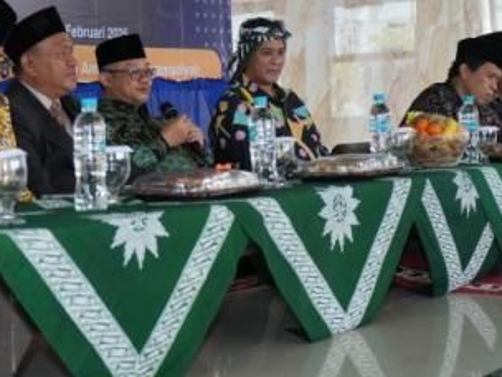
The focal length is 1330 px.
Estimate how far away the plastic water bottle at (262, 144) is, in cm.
377.0
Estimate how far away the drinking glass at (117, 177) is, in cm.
321.7
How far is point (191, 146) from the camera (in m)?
4.86
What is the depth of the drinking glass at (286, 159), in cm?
385.0
